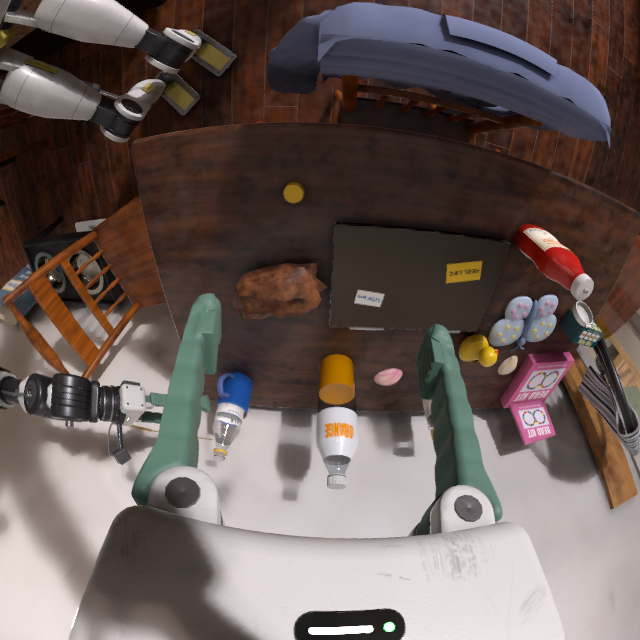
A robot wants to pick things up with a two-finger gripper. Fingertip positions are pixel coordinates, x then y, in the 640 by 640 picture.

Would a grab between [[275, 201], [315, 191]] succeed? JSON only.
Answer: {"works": true}

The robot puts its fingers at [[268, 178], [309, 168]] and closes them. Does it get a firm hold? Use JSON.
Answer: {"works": false, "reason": "misses"}

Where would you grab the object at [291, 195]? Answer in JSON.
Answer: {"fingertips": [[278, 185], [309, 197]]}

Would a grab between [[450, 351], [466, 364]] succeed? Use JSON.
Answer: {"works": false, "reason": "slips"}

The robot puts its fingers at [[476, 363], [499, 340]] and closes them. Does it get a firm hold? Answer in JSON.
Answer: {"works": true}

